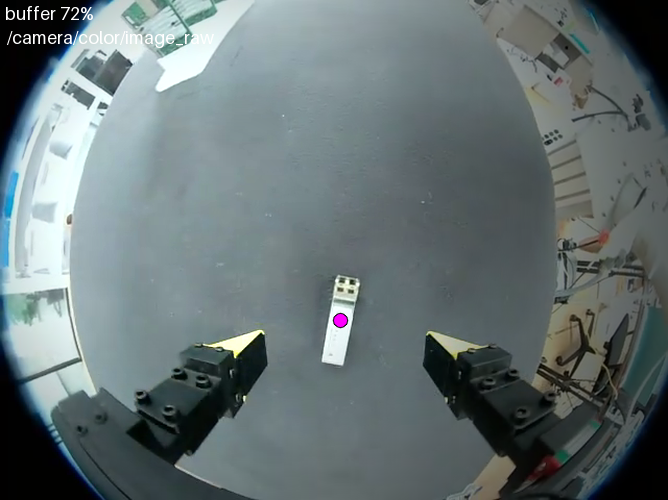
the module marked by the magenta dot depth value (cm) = 12
